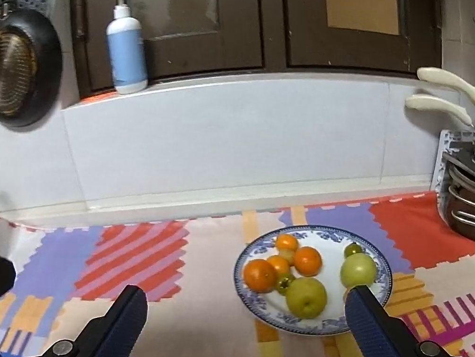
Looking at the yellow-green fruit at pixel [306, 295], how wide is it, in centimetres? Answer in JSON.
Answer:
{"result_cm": 5}
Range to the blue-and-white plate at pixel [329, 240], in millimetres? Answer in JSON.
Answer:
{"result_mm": 446}
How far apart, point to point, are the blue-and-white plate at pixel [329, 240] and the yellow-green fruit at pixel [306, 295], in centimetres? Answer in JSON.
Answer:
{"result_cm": 16}
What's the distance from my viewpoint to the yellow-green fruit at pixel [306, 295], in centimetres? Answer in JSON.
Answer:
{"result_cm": 31}
